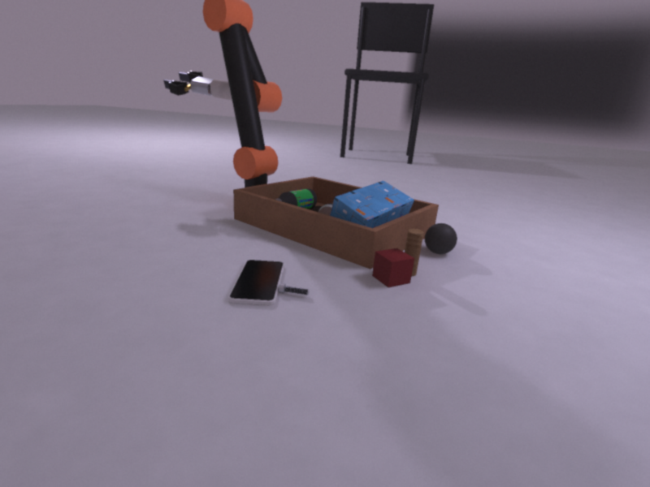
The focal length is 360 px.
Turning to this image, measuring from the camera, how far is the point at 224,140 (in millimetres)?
2481

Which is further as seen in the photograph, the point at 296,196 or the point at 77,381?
the point at 296,196

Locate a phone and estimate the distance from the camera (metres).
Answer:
(257, 283), 0.584 metres

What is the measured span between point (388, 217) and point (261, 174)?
39.8 centimetres

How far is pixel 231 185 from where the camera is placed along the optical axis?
1.244 metres

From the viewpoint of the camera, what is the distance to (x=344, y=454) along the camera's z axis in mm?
319

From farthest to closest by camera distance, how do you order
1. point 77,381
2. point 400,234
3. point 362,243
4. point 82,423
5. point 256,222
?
point 256,222 → point 400,234 → point 362,243 → point 77,381 → point 82,423

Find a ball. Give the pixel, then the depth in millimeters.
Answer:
(440, 239), 742 millimeters

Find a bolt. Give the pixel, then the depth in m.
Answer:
[292,290], 0.569 m

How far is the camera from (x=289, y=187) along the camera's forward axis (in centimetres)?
101.6

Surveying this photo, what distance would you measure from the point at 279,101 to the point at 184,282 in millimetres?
655

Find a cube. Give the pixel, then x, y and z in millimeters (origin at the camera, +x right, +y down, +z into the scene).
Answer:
(392, 267), at (113, 40, 607)

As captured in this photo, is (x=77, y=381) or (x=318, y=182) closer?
(x=77, y=381)

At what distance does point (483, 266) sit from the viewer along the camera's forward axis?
73.4 centimetres

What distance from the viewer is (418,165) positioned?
2000mm

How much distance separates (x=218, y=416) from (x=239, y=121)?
771 mm

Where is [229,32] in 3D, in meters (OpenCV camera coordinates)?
(-0.233, -0.516, 0.886)

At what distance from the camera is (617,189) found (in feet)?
5.597

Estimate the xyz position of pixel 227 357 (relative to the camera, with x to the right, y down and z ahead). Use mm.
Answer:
(-114, 134, 427)

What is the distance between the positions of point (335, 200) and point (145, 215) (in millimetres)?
484

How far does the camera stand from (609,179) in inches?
78.09
